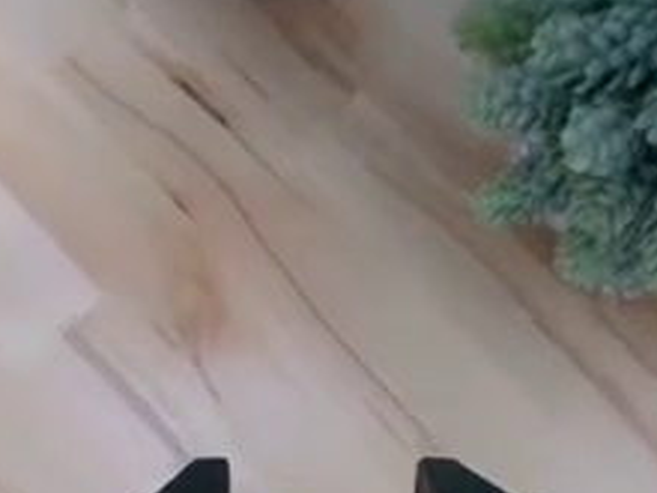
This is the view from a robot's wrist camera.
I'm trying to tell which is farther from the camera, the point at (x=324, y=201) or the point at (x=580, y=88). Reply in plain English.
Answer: The point at (x=324, y=201) is the more distant one.
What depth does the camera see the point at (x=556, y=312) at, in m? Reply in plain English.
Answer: Around 0.367 meters.
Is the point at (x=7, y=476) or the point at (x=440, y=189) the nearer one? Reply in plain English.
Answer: The nearer one is the point at (x=7, y=476).
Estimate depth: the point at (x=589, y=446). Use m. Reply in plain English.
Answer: Its depth is about 0.348 meters.
